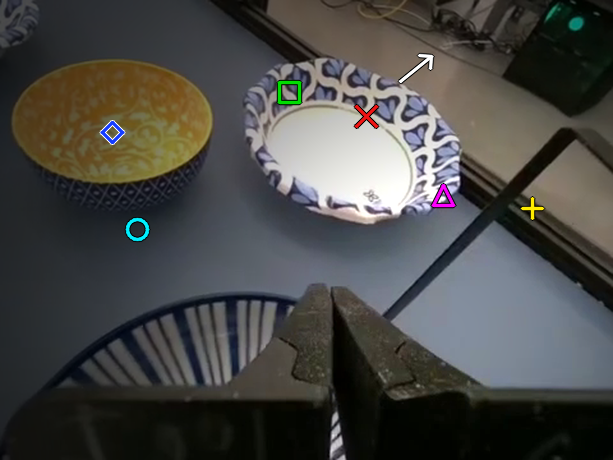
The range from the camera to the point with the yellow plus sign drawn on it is 365 millimetres.
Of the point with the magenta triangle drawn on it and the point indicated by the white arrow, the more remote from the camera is the point indicated by the white arrow.
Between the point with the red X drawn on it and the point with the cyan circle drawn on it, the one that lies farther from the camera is the point with the red X drawn on it.
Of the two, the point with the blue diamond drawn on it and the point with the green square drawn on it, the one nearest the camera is the point with the blue diamond drawn on it.
